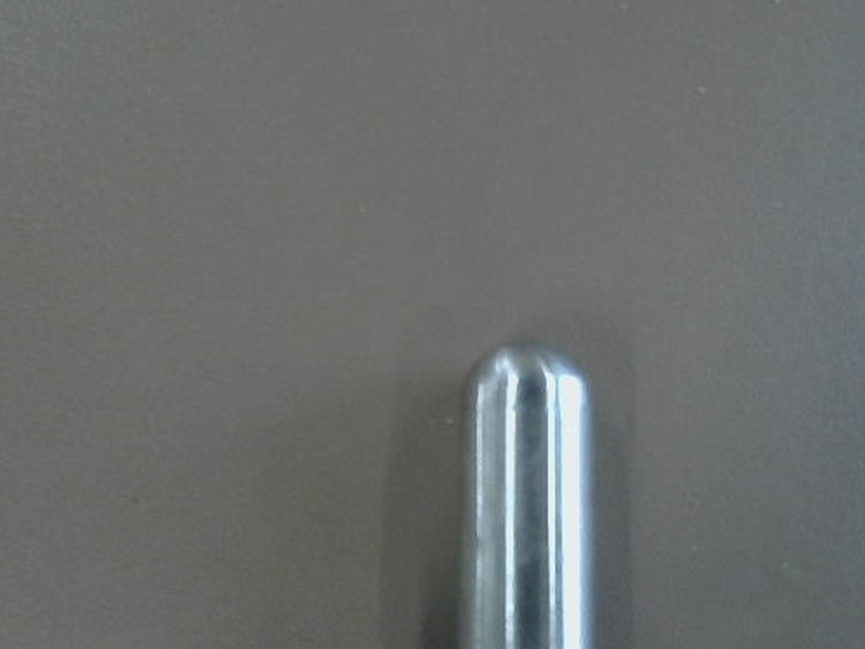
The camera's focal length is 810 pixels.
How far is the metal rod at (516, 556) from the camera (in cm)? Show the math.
True size ≈ 2.3 cm
Edges: (463, 557), (589, 556)
Size in the image = √((589 - 463)² + (557 - 556)²) = 126 px
Depth = focal length · true size / size in the image = 810 · 2.3 / 126 = 14.8 cm
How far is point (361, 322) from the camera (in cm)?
16.1
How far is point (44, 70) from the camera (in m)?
0.16
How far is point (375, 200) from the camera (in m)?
0.16
